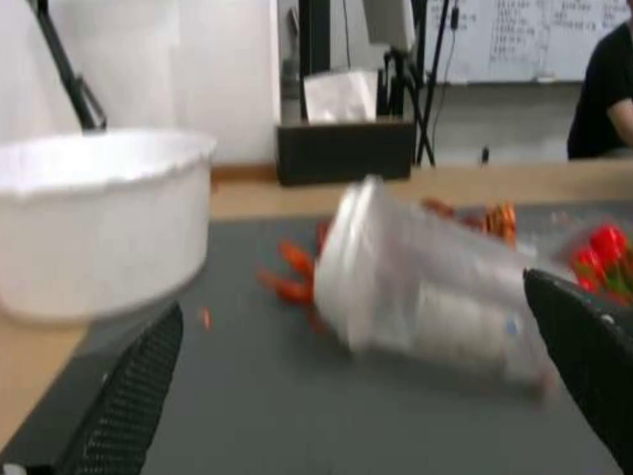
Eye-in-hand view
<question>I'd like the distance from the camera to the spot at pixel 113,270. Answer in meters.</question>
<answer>0.343</answer>
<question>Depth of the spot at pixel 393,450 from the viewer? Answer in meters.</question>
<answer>0.227</answer>
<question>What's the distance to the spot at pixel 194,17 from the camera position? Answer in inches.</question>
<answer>28.4</answer>
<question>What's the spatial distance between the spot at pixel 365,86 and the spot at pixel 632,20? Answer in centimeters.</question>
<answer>180.8</answer>
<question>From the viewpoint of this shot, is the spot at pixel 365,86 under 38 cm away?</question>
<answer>no</answer>
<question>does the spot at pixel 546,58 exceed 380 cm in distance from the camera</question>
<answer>no</answer>
